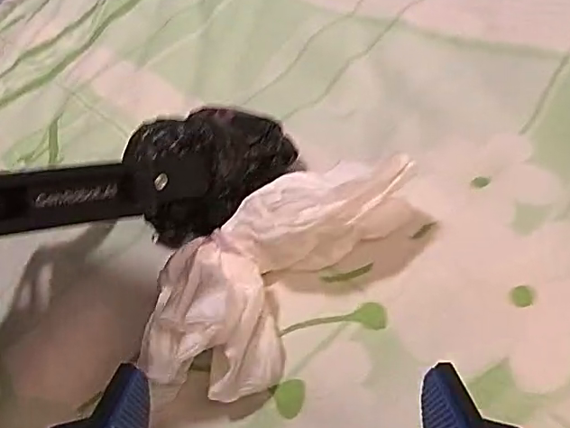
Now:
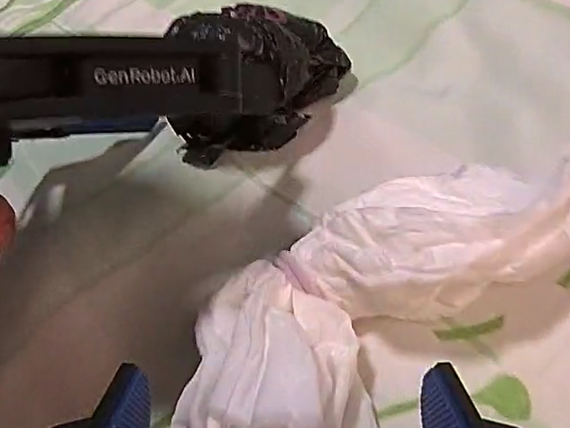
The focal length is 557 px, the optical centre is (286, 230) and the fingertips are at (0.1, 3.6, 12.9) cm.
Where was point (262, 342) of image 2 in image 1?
[195, 279]
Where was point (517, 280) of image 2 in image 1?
[376, 235]
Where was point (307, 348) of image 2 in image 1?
[227, 285]
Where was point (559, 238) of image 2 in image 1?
[396, 201]
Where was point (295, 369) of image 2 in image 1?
[215, 291]
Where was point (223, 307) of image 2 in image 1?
[174, 265]
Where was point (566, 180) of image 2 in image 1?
[394, 160]
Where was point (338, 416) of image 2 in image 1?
[247, 328]
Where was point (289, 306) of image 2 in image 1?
[217, 263]
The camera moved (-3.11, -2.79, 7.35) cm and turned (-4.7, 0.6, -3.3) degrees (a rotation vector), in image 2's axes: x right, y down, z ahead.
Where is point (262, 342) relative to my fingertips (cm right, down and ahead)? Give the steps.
Same point in image 1: (195, 279)
Lens distortion: small
Without the rotation = (195, 279) rotated by (4.7, -0.6, 3.3) degrees = (188, 228)
Parallax in y = 228 − 342 = -114 px
Pixels from centre = 228 − 230 = -2 px
Depth = (focal length × move down − pixels from centre × move ahead) / parallax = (557 × (-2.79) − (-2) × 7.35) / (-114) = (-1554.03 − (-14.7)) / (-114) = -1539.33 / (-114) = 13.5 cm
Right of the camera = (x − centre x) × depth / focal length = (262 − 286) × 13.5 / 557 = -0.6 cm
Down from the camera = (y − centre y) × depth / focal length = (342 − 230) × 13.5 / 557 = 2.7 cm
From the fingertips = (right, down, depth) − fingertips = (-0.6, 2.7, 13.5) − (0.1, 3.6, 12.9) = (-0.7, -0.9, 0.6) cm
Between the fingers? maybe
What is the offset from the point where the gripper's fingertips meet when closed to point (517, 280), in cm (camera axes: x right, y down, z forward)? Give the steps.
Same point in image 1: (376, 235)
Lens distortion: too large to triangulate
Depth ≈ 14.1 cm
Right of the camera ≈ 6.3 cm
Down from the camera ≈ 1.4 cm
From the fingertips = (right, down, depth) − fingertips = (6.3, 1.4, 14.1) − (0.1, 3.6, 12.9) = (6.2, -2.2, 1.2) cm
Between the fingers? no
